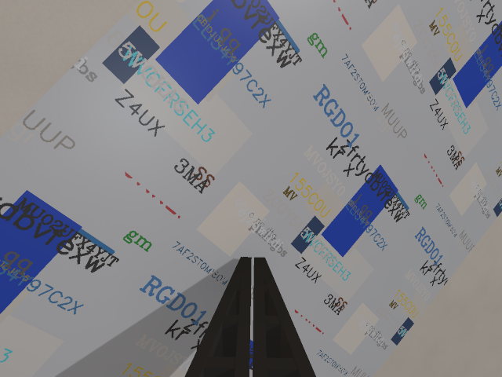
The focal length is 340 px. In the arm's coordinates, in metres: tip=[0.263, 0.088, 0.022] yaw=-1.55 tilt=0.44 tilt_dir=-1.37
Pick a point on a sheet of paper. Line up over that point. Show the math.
Sheet of paper: pixel (252, 169)
Going straight down, the gripper lands at: (248, 270)
Offset right in the image: about 0.001 m
Offset up in the image: about 0.042 m
Image right, in the arm's axes = (cos(yaw), sin(yaw)) = (cos(-1.55), sin(-1.55)) = (0.021, -1.000)
Image up, in the arm's axes = (-sin(yaw), cos(yaw)) = (1.000, 0.021)
Move = offset right * image right + offset up * image up = 0.001 * (0.021, -1.000) + 0.042 * (1.000, 0.021) = (0.042, 0.000) m
Target = tip + move = (0.263, 0.088) + (0.042, 0.000) = (0.305, 0.088) m
Length of the move = sqrt(0.042^2 + 0.000^2) = 0.042 m
Already lined up (within 0.02 m)? 0.042 >= 0.02, so no
